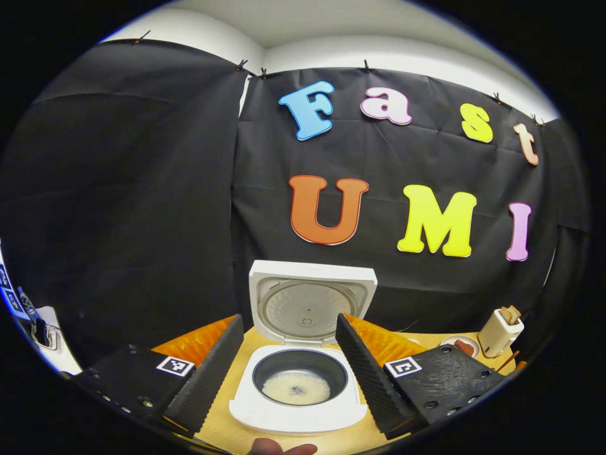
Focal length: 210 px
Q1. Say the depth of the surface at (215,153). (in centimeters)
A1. Estimated at 71.3 cm.

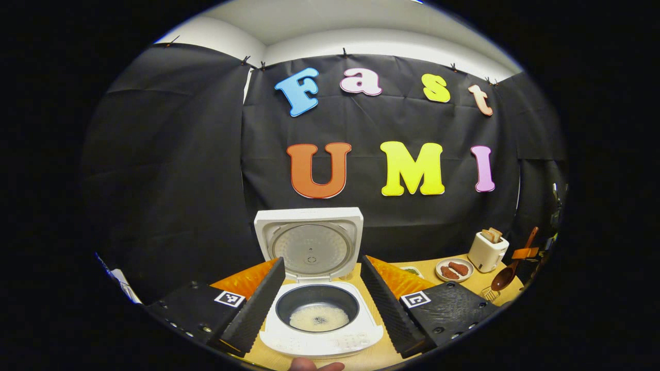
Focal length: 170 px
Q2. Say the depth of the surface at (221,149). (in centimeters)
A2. Estimated at 64.4 cm.

